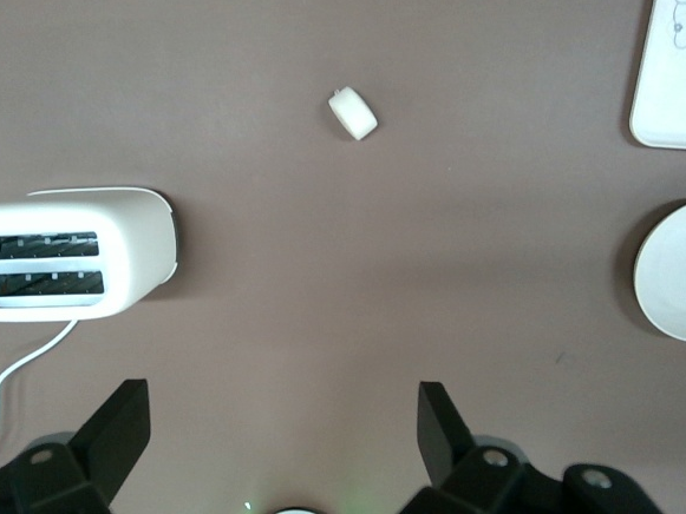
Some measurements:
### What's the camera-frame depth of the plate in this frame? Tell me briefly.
Looks like 60.9 cm.

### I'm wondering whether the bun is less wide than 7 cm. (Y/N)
Y.

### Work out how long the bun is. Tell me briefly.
Looks like 6.7 cm.

